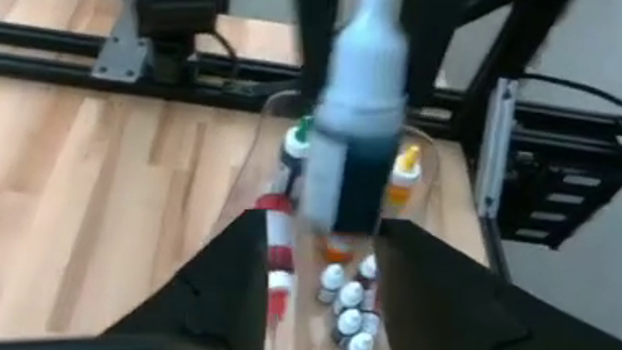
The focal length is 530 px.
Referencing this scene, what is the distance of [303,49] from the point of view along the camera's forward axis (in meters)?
0.098

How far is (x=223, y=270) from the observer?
75mm

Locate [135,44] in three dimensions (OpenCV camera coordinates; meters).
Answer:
(-0.213, -0.158, 0.622)

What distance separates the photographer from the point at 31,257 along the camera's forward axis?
18.24 inches

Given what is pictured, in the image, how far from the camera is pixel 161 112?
0.596 meters

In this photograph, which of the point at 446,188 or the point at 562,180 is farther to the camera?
the point at 562,180

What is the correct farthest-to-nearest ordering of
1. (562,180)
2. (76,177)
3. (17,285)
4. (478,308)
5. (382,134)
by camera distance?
1. (562,180)
2. (76,177)
3. (17,285)
4. (382,134)
5. (478,308)

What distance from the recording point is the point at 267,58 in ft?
2.256

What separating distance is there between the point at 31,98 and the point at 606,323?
1.594 metres

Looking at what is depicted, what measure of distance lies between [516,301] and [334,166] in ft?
0.131

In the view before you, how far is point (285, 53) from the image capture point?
70.0 cm

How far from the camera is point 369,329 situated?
46.8 cm

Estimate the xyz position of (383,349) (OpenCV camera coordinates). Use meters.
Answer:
(0.063, 0.152, 0.478)

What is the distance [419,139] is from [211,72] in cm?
26.4

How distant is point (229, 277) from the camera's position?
74 millimetres

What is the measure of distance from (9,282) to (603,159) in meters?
0.674

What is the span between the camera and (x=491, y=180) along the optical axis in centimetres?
59.7

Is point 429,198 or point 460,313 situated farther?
point 429,198

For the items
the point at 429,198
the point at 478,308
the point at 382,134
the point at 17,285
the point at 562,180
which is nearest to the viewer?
the point at 478,308

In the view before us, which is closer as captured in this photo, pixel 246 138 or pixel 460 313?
pixel 460 313

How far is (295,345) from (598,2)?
110.34 inches

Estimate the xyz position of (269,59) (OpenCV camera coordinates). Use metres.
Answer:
(-0.055, -0.152, 0.686)

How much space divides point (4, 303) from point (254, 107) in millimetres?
325
